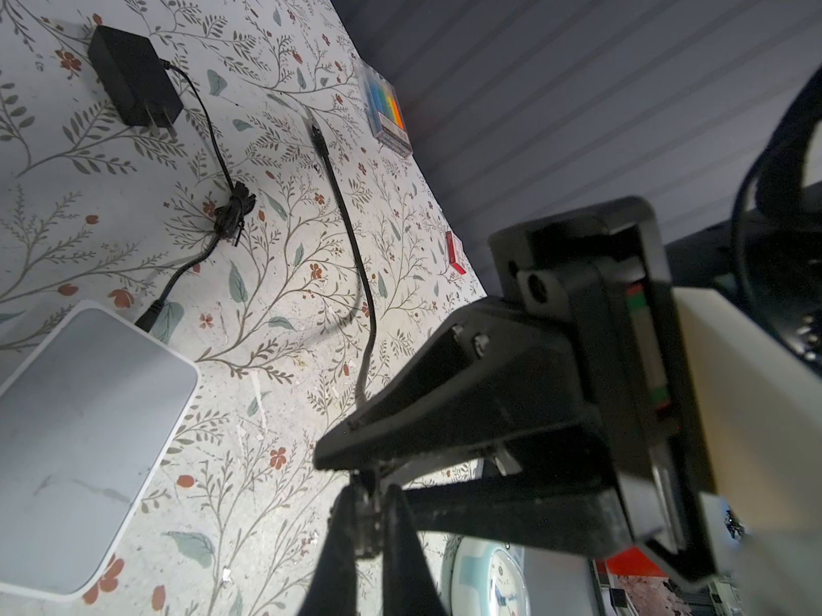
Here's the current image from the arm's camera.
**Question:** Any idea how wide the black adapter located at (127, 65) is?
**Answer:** Approx. 42 mm

